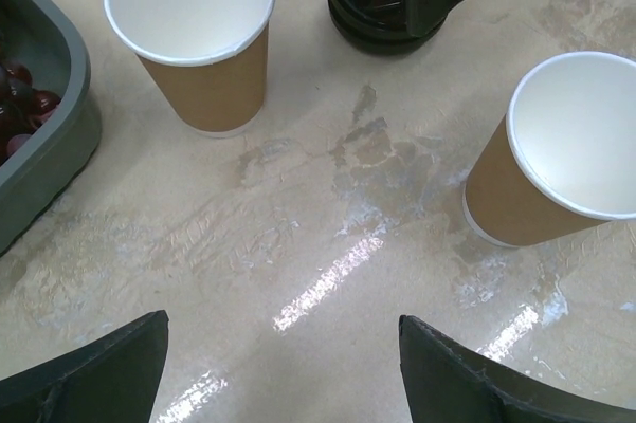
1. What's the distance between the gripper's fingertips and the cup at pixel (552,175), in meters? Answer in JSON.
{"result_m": 0.141}
